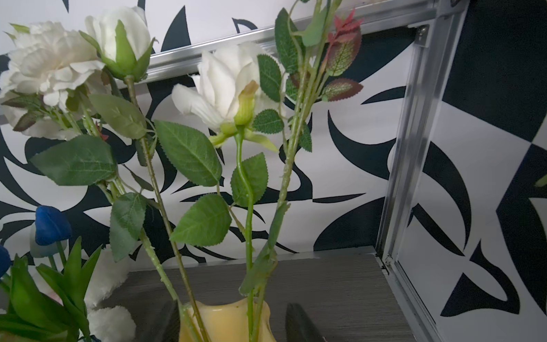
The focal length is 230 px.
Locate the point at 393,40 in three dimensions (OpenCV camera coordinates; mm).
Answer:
(166, -172, 360)

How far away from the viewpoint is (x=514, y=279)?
296 mm

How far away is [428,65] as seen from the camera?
34.9 cm

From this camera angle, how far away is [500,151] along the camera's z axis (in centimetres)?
29.3

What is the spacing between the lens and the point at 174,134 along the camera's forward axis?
0.541 feet

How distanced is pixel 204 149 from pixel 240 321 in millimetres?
157

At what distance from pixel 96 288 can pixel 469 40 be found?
2.163 ft

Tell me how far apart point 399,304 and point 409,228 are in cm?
13.3

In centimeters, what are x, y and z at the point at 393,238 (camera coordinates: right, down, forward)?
(24.7, 13.4, 51.7)

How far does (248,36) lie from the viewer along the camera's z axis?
1.031ft

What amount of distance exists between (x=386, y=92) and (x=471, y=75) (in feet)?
0.331

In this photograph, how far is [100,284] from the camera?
38.5 cm

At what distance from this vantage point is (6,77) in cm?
20.1

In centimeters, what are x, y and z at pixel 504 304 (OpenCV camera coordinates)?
(27.2, 14.9, 31.1)

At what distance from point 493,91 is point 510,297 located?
220mm

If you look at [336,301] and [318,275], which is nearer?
[336,301]

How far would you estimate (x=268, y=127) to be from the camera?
17.3 centimetres

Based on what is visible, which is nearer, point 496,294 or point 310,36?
point 310,36

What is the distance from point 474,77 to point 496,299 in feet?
0.831

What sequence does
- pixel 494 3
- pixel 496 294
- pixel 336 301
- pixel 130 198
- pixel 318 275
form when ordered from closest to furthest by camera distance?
1. pixel 130 198
2. pixel 494 3
3. pixel 496 294
4. pixel 336 301
5. pixel 318 275

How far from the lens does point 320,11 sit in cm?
15.5

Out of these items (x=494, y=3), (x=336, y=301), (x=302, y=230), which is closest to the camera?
(x=494, y=3)

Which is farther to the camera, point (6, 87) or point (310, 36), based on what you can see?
point (6, 87)
